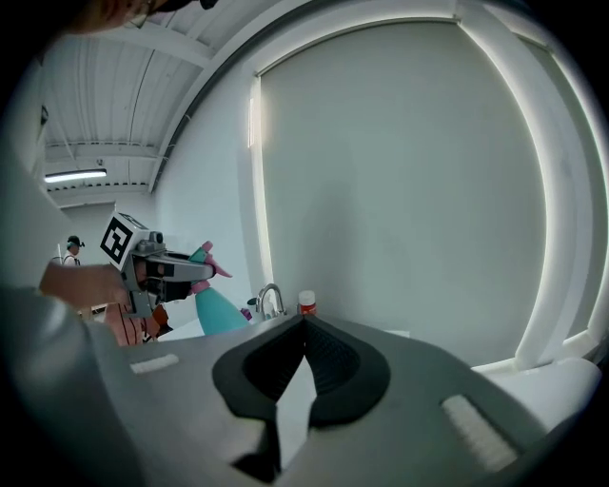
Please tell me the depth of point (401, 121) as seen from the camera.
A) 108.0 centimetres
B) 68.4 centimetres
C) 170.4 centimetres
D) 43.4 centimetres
D)

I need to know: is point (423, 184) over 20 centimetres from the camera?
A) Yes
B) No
A)

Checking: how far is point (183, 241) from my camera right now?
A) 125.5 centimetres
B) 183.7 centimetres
A)

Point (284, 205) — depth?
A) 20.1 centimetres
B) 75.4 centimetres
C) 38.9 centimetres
B)

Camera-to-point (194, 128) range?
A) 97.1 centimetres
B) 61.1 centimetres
A)

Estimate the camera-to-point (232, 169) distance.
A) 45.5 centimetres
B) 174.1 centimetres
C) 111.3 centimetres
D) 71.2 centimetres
D)

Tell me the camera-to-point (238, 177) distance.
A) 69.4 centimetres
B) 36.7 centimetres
A)

